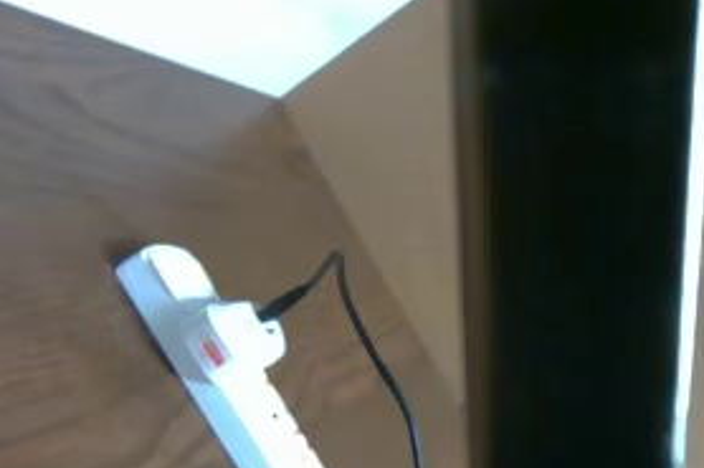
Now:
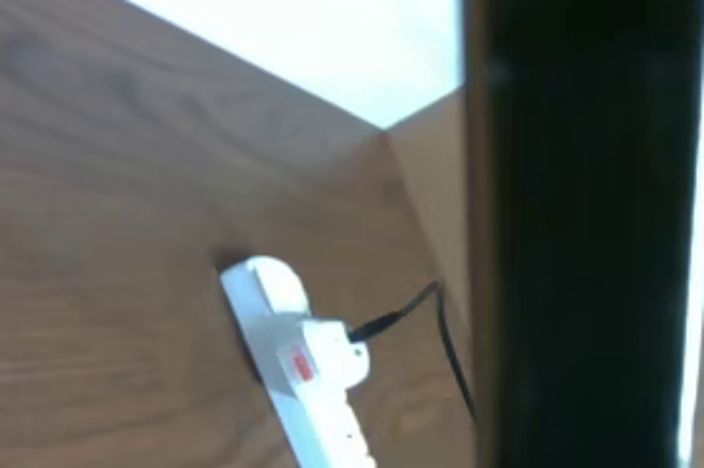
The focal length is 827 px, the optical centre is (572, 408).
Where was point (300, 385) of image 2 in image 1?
[213, 371]
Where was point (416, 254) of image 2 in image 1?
[330, 224]
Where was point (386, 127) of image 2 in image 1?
[281, 95]
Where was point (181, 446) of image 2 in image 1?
[95, 448]
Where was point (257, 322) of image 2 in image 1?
[159, 312]
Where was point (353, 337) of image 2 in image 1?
[263, 316]
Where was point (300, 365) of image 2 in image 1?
[210, 351]
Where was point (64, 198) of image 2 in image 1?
out of view
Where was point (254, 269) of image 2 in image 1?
[149, 258]
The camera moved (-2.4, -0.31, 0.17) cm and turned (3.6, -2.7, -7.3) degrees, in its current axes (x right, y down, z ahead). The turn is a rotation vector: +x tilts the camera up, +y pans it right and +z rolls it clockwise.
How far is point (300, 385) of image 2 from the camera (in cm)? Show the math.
Match in image 1: (213, 371)
Lens distortion: small
Without the rotation = (213, 371) rotated by (-3.6, 2.7, 7.3) degrees = (263, 381)
Parallax in x = 263 - 300 = -37 px
Pixels from centre = 263 - 572 = -309 px
Depth = (focal length * move right - pixels from centre * move ahead) / parallax = (827 * (-2.4) - (-309) * 0.17) / (-37) = (-1984.8 - (-52.53)) / (-37) = -1932.27 / (-37) = 52.2 cm
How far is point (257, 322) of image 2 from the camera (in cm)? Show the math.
Match in image 1: (159, 312)
Lens distortion: small
Without the rotation = (159, 312) rotated by (-3.6, 2.7, 7.3) degrees = (221, 318)
Parallax in x = 221 - 257 = -36 px
Pixels from centre = 221 - 572 = -351 px
Depth = (focal length * move right - pixels from centre * move ahead) / parallax = (827 * (-2.4) - (-351) * 0.17) / (-36) = (-1984.8 - (-59.67)) / (-36) = -1925.13 / (-36) = 53.5 cm
